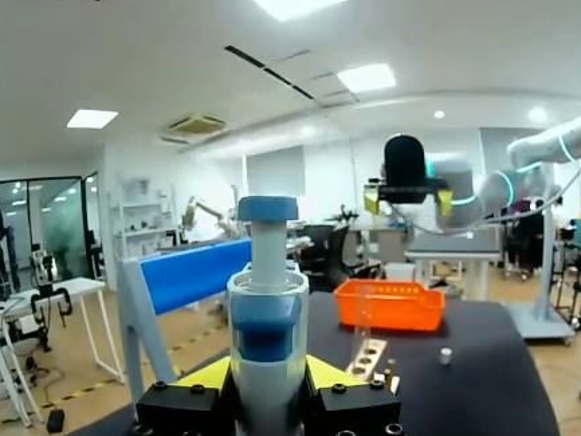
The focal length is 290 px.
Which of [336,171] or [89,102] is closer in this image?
[89,102]

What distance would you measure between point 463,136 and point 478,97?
164.9 centimetres

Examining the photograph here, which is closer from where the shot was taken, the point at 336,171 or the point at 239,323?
the point at 239,323

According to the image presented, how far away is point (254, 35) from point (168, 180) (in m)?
3.83

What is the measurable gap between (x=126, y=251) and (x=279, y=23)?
12.954ft

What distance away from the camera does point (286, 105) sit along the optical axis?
394.0 centimetres

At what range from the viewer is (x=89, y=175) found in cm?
460.2

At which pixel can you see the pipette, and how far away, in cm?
(269, 373), 8.5 cm

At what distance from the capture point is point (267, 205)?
85 mm

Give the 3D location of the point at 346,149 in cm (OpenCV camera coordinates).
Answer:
(114.7, -139.7, 560.9)

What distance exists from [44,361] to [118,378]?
3.159 feet

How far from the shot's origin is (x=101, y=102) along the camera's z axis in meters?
2.67

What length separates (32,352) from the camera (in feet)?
5.47

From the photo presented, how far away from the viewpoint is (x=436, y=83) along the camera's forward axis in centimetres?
308.8

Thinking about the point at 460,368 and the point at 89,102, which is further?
the point at 89,102

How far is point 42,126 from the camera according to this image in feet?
8.65

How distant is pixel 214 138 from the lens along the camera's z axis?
503.6cm

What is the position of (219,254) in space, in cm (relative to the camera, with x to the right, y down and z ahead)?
(-10.3, 5.2, 40.3)
